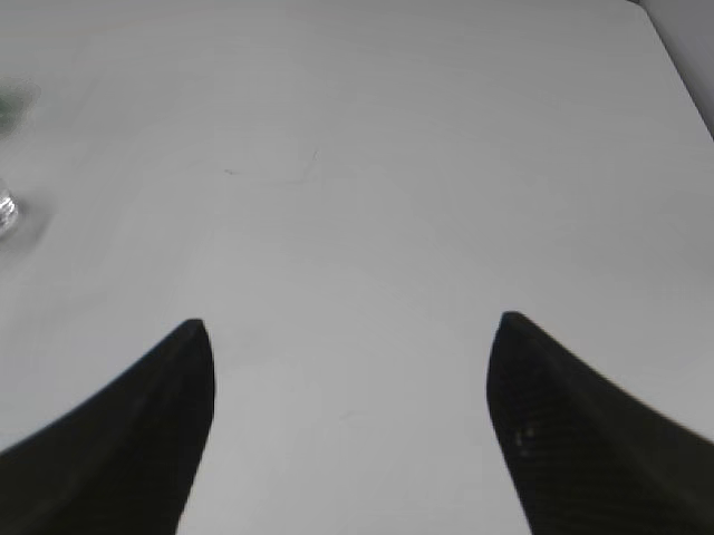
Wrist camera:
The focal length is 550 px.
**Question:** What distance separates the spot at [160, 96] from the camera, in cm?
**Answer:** 50.5 cm

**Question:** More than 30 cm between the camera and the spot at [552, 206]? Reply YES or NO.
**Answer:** YES

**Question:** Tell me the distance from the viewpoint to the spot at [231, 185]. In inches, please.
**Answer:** 17.1 in

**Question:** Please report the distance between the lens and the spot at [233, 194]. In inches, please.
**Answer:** 16.9 in

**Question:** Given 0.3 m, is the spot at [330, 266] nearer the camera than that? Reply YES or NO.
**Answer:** NO

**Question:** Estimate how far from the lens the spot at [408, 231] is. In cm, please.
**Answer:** 40.4 cm

